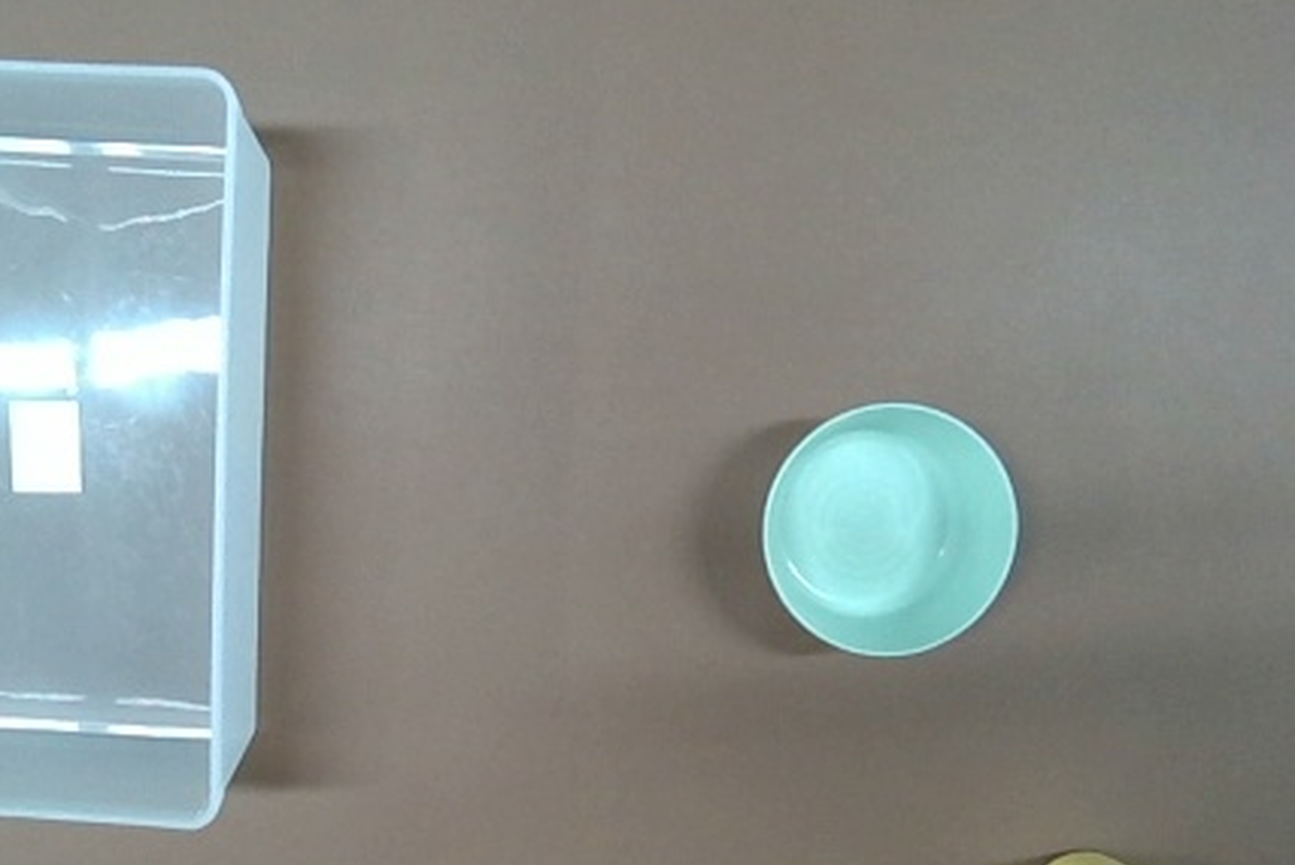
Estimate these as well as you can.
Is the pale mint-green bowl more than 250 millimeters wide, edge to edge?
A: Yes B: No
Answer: B
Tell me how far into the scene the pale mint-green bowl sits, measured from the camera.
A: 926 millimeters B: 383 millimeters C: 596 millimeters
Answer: C
